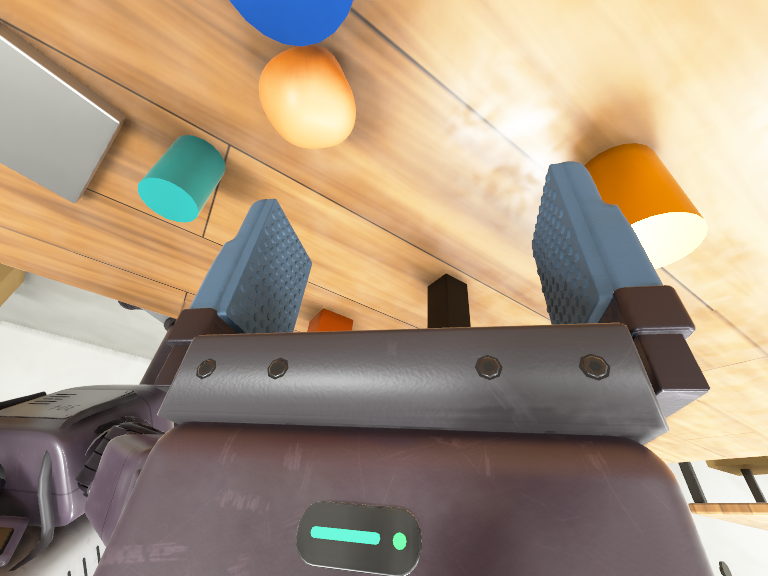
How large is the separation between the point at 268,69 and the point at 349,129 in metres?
0.056

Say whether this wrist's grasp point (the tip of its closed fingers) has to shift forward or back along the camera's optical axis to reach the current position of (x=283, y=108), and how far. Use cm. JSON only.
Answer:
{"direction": "forward", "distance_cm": 6.7}

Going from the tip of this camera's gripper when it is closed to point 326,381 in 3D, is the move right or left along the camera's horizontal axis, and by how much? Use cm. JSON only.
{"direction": "left", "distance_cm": 2.1}

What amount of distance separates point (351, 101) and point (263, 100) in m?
0.054

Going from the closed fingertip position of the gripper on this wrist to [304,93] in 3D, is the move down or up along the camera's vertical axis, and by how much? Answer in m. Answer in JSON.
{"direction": "up", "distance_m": 0.087}

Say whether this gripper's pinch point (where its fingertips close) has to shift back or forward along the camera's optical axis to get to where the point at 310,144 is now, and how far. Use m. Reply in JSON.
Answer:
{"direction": "forward", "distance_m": 0.091}

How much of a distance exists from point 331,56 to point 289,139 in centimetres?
5.6

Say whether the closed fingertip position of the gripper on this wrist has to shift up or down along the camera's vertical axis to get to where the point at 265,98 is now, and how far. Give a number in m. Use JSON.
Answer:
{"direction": "up", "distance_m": 0.090}

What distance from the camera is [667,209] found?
0.208 meters

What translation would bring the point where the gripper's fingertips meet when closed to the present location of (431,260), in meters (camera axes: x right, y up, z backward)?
(0.045, 0.006, -0.251)

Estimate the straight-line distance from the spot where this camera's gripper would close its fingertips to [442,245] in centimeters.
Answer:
23.7

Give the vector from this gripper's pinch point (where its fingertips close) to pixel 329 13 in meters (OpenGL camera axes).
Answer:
(-0.033, 0.092, -0.012)

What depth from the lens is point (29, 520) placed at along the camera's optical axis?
1.840ft

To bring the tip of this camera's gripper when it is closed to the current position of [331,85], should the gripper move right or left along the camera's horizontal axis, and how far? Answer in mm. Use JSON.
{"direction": "left", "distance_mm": 40}

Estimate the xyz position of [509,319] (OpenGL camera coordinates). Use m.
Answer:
(0.178, -0.045, -0.466)

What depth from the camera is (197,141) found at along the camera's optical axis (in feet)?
0.905

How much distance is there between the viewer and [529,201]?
0.304 metres

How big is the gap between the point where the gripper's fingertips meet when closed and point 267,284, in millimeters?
57

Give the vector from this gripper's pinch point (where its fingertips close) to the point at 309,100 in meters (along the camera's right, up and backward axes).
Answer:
(-0.053, 0.084, -0.064)

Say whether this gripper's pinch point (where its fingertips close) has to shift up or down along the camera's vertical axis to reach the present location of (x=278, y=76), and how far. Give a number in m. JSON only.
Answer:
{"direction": "up", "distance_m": 0.096}
